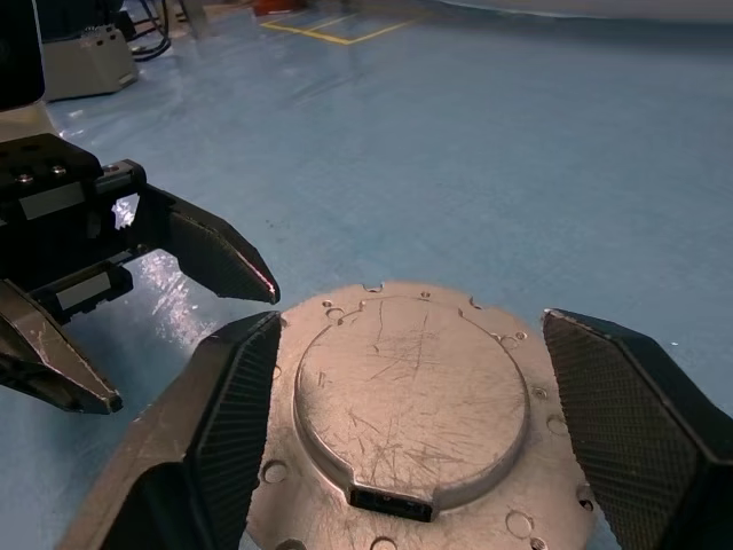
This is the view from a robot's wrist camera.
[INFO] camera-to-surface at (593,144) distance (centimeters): 32.0
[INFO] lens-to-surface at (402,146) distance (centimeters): 36.7
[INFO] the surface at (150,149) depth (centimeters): 45.6
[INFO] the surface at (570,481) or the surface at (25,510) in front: surface at (570,481)
